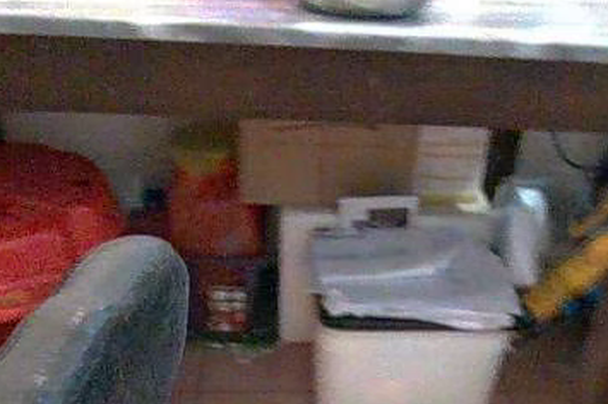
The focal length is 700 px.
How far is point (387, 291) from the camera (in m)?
1.08
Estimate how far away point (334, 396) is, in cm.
114.8
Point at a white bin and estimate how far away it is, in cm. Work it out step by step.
Position in the image: (372, 374)
Edges: (316, 372), (498, 379)
Span in the image = sqrt((498 - 316)**2 + (379 - 372)**2) = 182 px
Physical span ~ 30.1 cm
Depth = focal length * physical span / span in the image = 700 * 30.1 / 182 = 115.8 cm
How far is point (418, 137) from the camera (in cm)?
118.8
